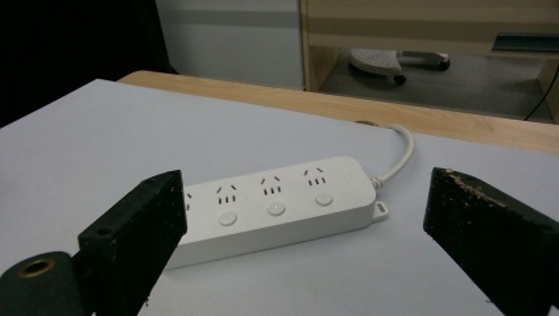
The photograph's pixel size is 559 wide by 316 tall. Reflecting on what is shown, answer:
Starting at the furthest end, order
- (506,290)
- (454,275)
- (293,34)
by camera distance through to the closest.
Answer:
(293,34) → (454,275) → (506,290)

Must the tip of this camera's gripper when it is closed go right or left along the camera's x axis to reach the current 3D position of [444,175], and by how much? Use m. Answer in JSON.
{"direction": "right", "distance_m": 0.042}

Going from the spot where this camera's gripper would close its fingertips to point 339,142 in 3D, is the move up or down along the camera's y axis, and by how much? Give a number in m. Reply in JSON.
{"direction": "up", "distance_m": 0.029}

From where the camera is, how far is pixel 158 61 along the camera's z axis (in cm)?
154.1

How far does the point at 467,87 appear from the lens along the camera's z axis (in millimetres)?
1599

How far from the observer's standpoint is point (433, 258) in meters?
0.23

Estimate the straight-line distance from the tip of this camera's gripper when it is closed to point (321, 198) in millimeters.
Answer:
145

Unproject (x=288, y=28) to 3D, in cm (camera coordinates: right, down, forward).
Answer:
(4.5, -60.8, 132.4)

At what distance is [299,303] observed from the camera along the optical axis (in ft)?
0.71

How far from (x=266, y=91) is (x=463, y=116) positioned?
0.31m

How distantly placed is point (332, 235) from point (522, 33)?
122.0cm

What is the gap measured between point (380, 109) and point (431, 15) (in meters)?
0.92

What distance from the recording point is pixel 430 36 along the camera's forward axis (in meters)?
1.13

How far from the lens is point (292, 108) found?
0.47 meters

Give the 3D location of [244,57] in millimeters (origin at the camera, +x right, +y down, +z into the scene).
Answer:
(-178, -539, 1511)

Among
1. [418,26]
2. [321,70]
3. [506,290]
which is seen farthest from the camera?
[321,70]

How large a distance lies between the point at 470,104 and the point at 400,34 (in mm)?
610

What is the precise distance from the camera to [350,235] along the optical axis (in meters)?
0.26

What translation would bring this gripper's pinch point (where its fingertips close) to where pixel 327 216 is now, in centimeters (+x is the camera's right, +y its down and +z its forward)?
(3.3, 4.1, 13.0)

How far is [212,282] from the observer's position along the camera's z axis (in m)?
0.24

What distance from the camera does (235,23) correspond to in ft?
4.62

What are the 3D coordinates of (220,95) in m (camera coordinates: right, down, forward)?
(-0.106, -0.117, 0.525)

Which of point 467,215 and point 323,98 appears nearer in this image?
point 467,215

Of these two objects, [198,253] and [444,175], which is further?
[198,253]

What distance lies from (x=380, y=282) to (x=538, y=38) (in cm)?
125.0

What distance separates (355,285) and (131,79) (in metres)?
0.62
